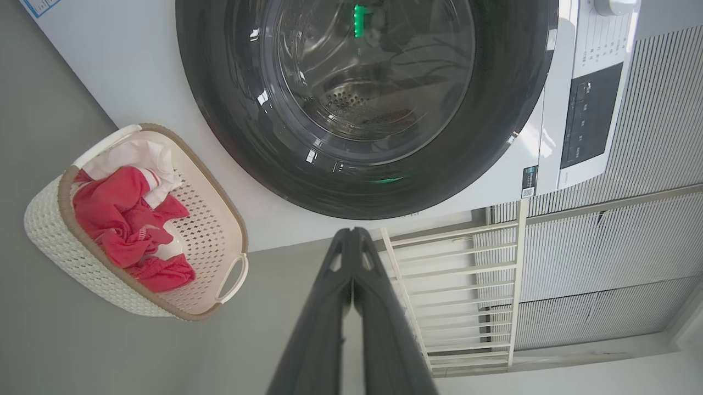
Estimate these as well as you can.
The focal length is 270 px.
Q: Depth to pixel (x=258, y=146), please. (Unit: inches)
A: 17.2 inches
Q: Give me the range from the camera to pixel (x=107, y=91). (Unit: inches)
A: 16.7 inches
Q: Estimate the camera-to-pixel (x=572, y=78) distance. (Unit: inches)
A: 15.2 inches
